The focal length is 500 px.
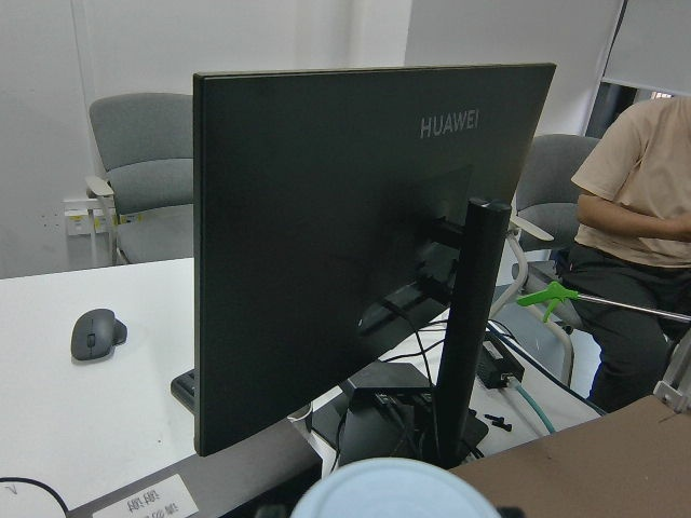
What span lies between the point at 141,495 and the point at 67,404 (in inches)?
9.84

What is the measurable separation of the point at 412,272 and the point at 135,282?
592 millimetres

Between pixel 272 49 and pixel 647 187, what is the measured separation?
1510 mm

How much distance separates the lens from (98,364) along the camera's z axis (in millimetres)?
715

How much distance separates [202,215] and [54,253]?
2.093m

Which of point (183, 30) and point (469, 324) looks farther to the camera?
point (183, 30)

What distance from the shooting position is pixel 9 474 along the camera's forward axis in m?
0.546

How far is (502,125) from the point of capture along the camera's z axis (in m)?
0.570

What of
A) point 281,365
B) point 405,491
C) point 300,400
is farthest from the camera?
point 300,400

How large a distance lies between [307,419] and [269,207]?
0.343 meters

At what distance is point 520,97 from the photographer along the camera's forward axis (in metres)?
0.588

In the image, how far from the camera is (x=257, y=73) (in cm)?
30.1

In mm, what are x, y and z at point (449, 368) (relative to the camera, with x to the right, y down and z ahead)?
(111, 121, 541)

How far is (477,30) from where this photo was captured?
5.523 ft

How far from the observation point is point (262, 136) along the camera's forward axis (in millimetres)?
318

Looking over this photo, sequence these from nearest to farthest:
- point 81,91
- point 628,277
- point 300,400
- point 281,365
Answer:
1. point 281,365
2. point 300,400
3. point 628,277
4. point 81,91

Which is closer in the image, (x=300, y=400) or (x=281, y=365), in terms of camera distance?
(x=281, y=365)

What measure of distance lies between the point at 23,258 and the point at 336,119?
2132 mm

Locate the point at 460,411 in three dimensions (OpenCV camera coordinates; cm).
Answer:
(12.7, 17.2, 55.6)

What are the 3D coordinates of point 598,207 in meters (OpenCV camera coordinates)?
(0.752, -0.148, 1.490)

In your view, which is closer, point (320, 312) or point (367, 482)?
point (367, 482)

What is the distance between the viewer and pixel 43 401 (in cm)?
64.3

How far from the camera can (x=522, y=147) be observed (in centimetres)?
65.0
